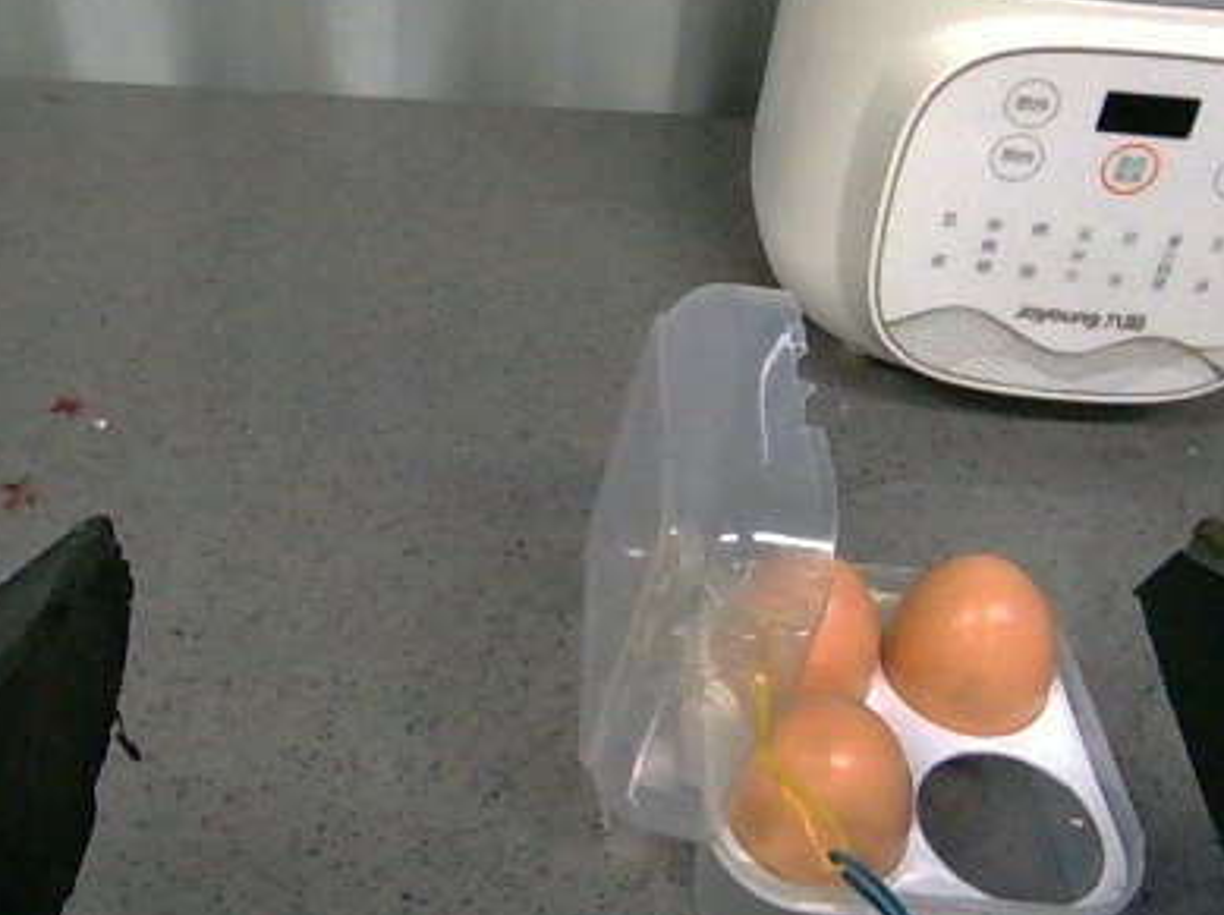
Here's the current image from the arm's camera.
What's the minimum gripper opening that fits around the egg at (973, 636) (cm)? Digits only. 4.1
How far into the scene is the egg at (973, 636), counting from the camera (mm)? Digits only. 316
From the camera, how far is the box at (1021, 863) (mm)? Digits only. 287
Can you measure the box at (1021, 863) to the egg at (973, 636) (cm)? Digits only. 5.3
